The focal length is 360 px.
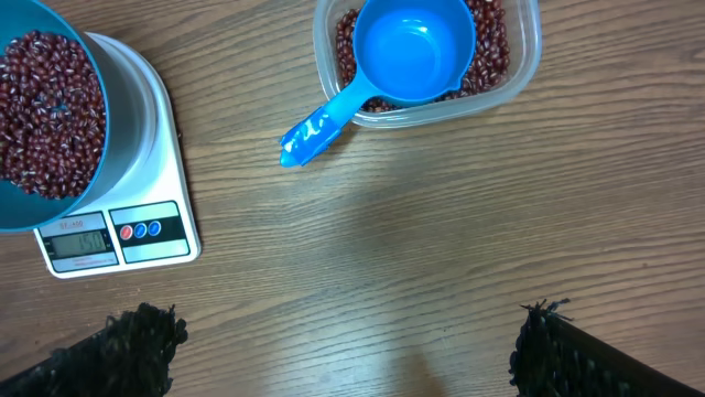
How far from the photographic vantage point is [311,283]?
35.4 cm

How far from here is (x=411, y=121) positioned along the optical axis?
26.8 centimetres

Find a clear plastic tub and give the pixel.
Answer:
(527, 61)

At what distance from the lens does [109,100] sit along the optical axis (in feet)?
0.794

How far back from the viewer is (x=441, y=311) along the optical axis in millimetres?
352

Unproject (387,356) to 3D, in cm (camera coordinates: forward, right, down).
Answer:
(36.0, 3.8, 16.2)

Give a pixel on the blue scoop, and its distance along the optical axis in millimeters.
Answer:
(408, 50), 285 millimeters

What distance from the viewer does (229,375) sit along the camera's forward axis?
1.209 feet

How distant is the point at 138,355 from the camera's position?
8.0cm

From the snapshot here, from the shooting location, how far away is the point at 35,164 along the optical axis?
0.966 ft

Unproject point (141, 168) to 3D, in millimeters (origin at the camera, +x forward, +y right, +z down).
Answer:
(323, -189, -26)

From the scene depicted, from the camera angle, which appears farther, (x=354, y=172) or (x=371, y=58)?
(x=354, y=172)

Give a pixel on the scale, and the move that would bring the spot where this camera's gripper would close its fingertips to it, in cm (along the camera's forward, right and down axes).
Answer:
(165, 165), offset (23.0, -16.8, -6.3)

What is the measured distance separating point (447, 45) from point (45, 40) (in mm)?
320

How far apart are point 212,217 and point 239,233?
0.031 meters

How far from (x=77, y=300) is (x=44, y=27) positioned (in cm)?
25.9

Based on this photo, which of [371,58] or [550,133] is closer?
[371,58]

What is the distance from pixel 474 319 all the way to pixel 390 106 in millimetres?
223

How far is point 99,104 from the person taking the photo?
290 millimetres

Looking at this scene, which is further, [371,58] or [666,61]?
[666,61]
